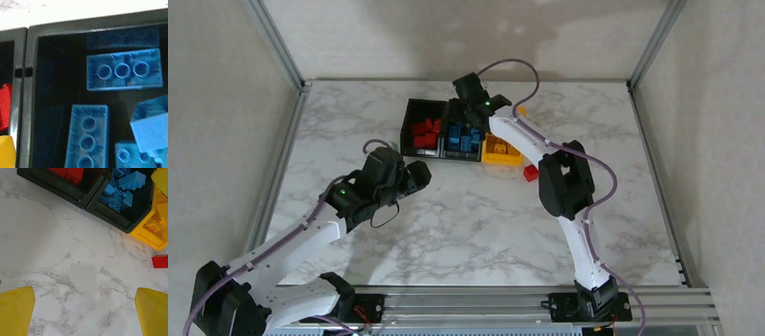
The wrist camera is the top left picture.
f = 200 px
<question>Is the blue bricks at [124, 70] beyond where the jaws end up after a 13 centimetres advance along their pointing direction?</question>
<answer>no</answer>
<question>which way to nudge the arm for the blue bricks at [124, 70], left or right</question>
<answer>right</answer>
